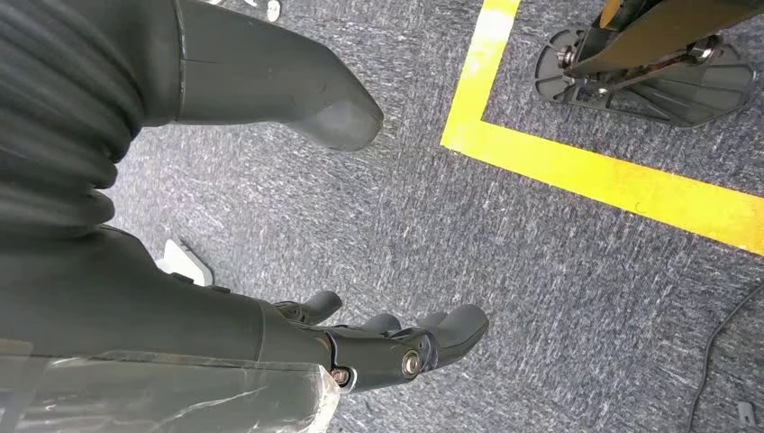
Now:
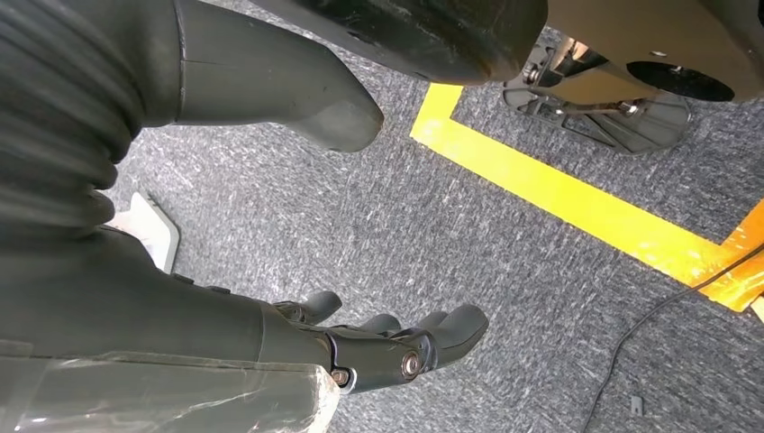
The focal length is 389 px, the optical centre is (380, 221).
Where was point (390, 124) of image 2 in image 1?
[418, 135]
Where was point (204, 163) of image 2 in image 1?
[233, 202]
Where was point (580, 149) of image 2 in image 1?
[629, 130]
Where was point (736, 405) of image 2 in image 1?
out of view
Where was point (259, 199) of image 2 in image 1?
[290, 231]
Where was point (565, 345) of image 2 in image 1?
[644, 349]
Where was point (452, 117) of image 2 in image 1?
[483, 119]
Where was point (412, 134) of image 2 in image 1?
[442, 143]
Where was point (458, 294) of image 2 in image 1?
[511, 304]
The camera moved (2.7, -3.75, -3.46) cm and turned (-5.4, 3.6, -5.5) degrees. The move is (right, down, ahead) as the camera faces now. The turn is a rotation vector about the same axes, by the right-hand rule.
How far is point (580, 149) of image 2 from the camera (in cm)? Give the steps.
Same point in image 1: (629, 130)
Lens distortion: small
Corrected for the turn = (629, 130) rotated by (5.4, -3.6, 5.5) degrees = (610, 118)
Shift in y = 118 - 149 = -31 px
Pixels from centre = 118 - 221 = -103 px
Depth = (focal length * move down - pixels from centre * move ahead) / shift = (389 * (-3.75) - (-103) * (-3.46)) / (-31) = (-1458.75 - 356.38) / (-31) = -1815.13 / (-31) = 58.6 cm
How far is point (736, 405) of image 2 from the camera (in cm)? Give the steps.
Same point in image 1: out of view, so can't triangulate
Estimated depth ~ 51.3 cm
